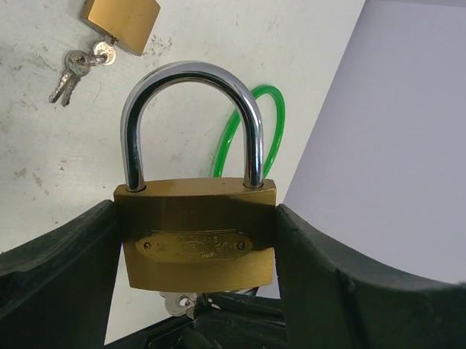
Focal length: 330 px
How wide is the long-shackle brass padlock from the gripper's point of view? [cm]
Approximately 5.6 centimetres.

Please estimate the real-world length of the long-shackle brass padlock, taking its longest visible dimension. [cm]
Approximately 9.8 centimetres.

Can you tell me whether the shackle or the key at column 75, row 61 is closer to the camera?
The shackle.

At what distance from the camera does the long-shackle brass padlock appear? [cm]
Approximately 13.6 centimetres.

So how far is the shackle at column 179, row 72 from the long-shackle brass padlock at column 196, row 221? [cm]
Approximately 6.0 centimetres.

